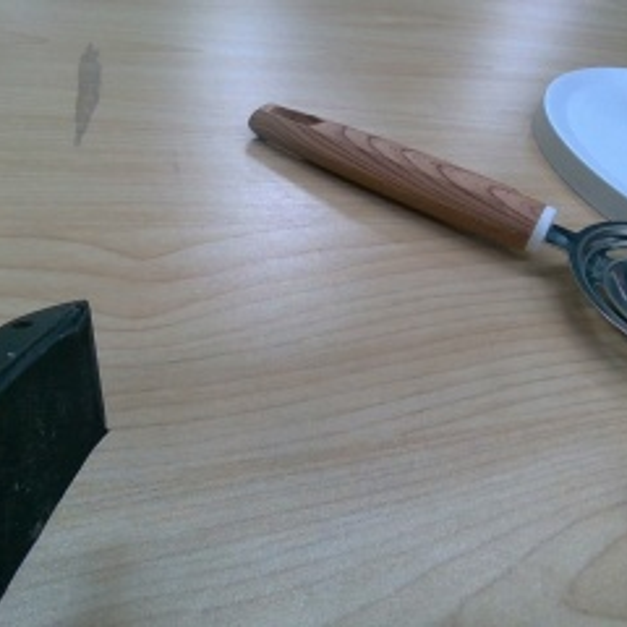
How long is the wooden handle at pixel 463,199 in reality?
4.7 in.
